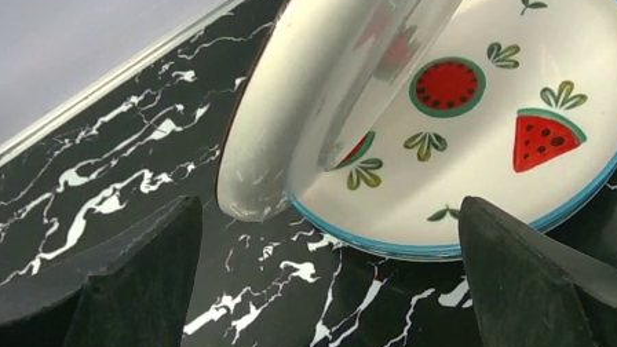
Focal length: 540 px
- Tell me which way, left or right, the TCP should go for the plate at (517, 113).
- right
- how much further forward from the fingertips to the plate at (517, 113)
- 10.5cm
